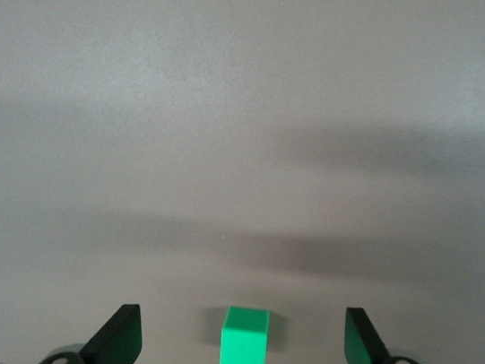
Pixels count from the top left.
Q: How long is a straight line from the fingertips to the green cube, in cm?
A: I'd put it at 11.2 cm.
